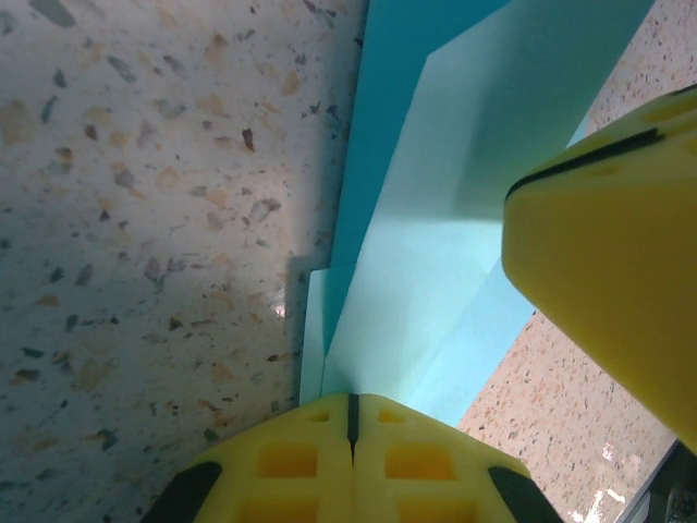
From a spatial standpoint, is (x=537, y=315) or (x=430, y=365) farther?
(x=537, y=315)

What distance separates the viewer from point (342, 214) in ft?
0.27

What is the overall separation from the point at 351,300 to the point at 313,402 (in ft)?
0.07

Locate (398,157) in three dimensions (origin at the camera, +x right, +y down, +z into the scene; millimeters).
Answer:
(9, -18, 76)

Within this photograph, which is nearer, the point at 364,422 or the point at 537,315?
the point at 364,422

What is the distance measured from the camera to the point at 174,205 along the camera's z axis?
6.6 centimetres

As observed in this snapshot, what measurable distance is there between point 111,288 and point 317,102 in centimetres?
4.6

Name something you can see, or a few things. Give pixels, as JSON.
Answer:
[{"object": "paper", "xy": [436, 251]}]

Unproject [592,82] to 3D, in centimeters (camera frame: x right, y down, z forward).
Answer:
(4.8, -3.5, 8.2)

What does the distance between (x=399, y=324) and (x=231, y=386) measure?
3.9 cm

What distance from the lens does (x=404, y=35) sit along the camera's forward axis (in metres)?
0.07

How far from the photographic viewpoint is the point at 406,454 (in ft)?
0.23

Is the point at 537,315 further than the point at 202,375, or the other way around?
the point at 537,315

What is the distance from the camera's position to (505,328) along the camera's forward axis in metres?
0.13

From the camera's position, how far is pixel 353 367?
0.303 ft

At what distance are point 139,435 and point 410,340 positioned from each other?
0.06m

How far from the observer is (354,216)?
3.19 inches

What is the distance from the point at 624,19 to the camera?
78 millimetres
